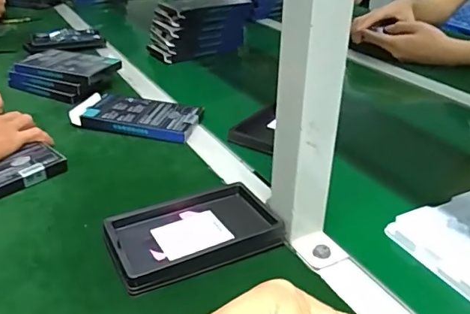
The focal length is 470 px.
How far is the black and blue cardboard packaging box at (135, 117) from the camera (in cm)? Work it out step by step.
Edge pixels: (74, 106), (196, 126)
Actual span ≈ 18.6 cm
Apparent span = √((196 - 74)² + (126 - 106)²) = 124 px
Distance = focal length × actual span / apparent span = 470 × 18.6 / 124 = 70.5 cm
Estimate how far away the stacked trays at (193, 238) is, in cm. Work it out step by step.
Edge pixels: (112, 259), (268, 207)
Actual span ≈ 16.1 cm
Apparent span = √((268 - 112)² + (259 - 207)²) = 164 px
Distance = focal length × actual span / apparent span = 470 × 16.1 / 164 = 46.1 cm
